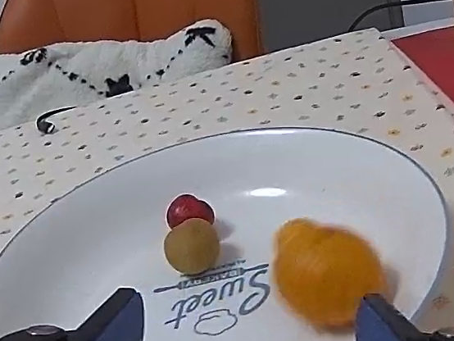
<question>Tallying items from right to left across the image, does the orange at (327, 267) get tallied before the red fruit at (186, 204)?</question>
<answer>Yes.</answer>
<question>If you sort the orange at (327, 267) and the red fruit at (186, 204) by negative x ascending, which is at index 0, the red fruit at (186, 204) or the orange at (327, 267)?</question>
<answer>The orange.</answer>
